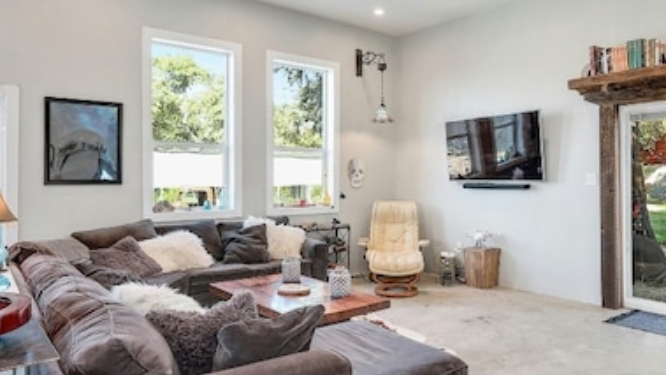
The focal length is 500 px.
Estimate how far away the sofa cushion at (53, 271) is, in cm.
261.8
